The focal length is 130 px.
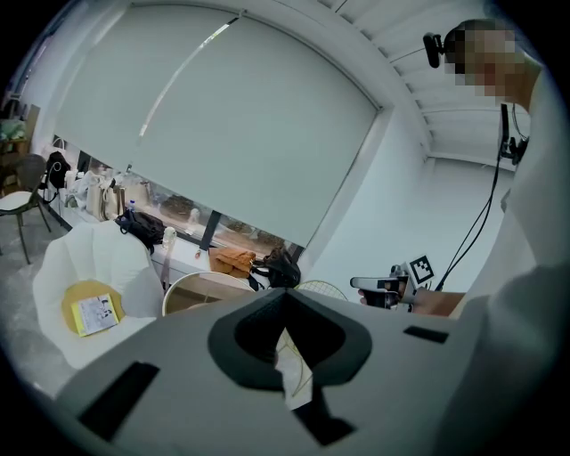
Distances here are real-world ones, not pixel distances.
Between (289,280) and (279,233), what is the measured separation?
41.7 centimetres

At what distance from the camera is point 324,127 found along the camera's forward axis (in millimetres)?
992

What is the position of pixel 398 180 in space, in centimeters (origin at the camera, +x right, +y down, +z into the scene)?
(123.7, -49.5, 116.7)

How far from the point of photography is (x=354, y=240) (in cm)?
119.0

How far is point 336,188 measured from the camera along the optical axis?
1.22 metres

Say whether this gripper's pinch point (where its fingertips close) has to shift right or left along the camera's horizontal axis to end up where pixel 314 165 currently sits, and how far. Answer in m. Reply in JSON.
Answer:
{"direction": "right", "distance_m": 0.251}

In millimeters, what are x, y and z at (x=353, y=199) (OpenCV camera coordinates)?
(588, -230, 1074)

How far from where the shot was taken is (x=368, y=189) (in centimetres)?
107.5

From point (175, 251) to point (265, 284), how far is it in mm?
774

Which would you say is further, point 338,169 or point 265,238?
point 265,238

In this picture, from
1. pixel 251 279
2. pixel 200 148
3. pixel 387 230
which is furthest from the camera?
pixel 387 230

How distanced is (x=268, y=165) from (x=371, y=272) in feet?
5.05

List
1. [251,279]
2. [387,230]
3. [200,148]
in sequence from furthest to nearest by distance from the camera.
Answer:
[387,230] → [251,279] → [200,148]

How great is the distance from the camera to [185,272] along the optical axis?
0.84 metres

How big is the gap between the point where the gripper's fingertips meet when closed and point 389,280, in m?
0.26

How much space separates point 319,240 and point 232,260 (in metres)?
0.78

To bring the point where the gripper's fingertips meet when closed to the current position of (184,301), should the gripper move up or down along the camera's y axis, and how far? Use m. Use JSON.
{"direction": "down", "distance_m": 0.429}

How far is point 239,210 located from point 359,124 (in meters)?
1.43

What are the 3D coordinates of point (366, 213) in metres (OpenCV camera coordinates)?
(0.763, -0.117, 1.142)

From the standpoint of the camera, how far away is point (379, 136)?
1.01m

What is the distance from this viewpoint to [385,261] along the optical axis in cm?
132.2

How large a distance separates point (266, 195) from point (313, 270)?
0.76 m

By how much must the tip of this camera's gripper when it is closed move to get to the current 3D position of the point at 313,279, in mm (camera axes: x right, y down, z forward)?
(267, 449, 1088)

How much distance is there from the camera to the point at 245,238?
1.47 metres

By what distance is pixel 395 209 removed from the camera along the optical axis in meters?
1.24

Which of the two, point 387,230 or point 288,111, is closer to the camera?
point 288,111
